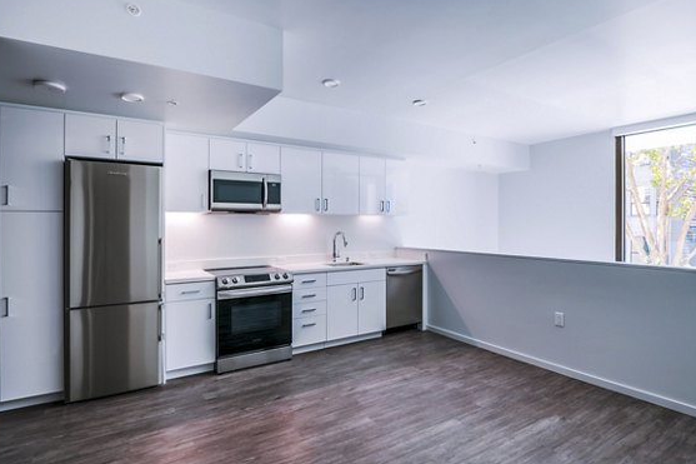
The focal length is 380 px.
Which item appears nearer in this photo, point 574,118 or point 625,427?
point 625,427

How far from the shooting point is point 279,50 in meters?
2.59

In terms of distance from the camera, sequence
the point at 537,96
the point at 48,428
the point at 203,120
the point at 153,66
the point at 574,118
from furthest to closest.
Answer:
the point at 574,118, the point at 537,96, the point at 203,120, the point at 48,428, the point at 153,66

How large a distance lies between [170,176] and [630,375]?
4.41 meters

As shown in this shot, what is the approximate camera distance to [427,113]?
456 cm

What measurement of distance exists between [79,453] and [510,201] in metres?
6.52

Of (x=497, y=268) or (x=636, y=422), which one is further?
(x=497, y=268)

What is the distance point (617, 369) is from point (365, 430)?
7.41 feet

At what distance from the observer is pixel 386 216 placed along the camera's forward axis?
562 centimetres

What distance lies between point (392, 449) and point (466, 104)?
3.46 meters

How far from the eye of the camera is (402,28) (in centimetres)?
254

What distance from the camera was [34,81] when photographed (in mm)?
2414

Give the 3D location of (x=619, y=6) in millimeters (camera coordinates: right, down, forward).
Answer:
(1598, -1327, 2317)

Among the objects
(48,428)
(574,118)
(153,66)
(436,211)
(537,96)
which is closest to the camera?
(153,66)

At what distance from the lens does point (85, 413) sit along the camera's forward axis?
2.85 meters

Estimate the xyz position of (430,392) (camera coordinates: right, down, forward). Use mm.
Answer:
(694, 1349, 3244)

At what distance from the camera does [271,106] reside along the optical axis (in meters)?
3.94

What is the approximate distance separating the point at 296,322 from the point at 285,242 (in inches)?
41.9

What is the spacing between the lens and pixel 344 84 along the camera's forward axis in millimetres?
3570

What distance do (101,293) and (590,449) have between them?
3.68 m

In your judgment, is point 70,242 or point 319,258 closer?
point 70,242

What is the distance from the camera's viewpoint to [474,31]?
2570 millimetres

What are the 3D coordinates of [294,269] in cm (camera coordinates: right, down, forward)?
(-59, 41, 421)
